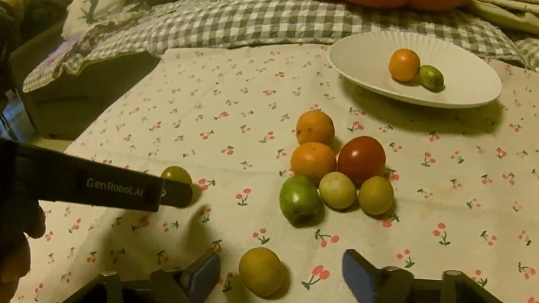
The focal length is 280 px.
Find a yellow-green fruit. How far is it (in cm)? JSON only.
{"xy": [262, 270], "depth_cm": 15.3}
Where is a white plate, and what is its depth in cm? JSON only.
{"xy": [361, 57], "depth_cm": 32.4}
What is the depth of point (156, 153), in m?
0.28
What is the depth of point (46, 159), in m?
0.08
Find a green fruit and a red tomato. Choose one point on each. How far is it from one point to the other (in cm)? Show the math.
Green fruit: pixel (338, 191), depth ≈ 19.0 cm
Red tomato: pixel (361, 160), depth ≈ 19.7 cm
Offset in the image plane ≈ 2.9 cm
Depth offset = 19.7 − 19.0 = 0.7 cm
Distance = √(offset in the image plane² + depth offset²) = √(2.9² + 0.7²) = 3.0 cm
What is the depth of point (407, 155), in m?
0.23
